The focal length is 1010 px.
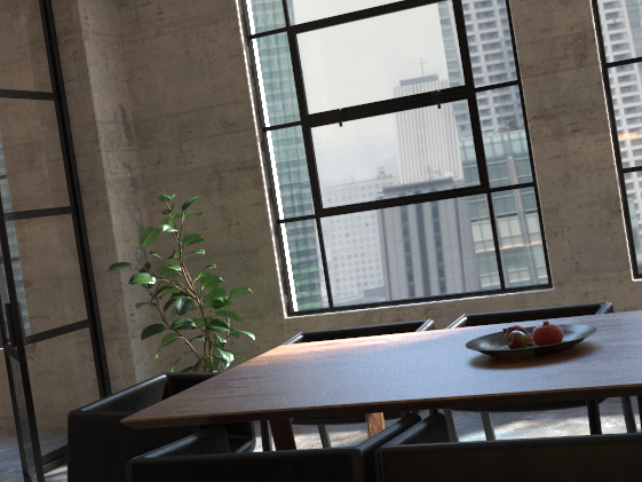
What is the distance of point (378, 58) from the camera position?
254 inches

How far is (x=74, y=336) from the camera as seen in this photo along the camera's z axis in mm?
6572

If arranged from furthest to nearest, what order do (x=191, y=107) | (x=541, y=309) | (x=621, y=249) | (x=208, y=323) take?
(x=191, y=107)
(x=208, y=323)
(x=621, y=249)
(x=541, y=309)

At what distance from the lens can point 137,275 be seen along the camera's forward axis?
6343mm

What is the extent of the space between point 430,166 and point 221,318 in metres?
1.79

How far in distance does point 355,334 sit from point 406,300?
169 cm

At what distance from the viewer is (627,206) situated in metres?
5.94

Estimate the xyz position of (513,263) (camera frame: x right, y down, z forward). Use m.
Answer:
(1.18, 0.14, 6.25)

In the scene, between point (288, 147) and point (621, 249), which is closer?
point (621, 249)

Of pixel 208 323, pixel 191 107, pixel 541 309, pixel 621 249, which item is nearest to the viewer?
pixel 541 309

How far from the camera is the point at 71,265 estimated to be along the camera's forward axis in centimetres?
663

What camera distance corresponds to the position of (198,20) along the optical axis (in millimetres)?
6809

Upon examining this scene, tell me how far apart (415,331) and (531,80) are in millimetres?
2187

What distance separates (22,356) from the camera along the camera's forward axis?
17.1ft

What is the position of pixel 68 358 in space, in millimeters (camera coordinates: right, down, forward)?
(-1609, 748, 6481)

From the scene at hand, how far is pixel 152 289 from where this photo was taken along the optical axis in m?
7.05

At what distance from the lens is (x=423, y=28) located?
631 cm

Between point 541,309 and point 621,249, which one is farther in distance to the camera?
point 621,249

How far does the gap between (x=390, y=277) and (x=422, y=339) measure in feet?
8.28

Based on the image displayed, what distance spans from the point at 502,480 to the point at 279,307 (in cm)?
445

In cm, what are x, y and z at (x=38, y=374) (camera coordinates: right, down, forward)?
(-172, 81, 620)

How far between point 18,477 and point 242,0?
3.33 m

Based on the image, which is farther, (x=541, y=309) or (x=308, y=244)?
(x=308, y=244)
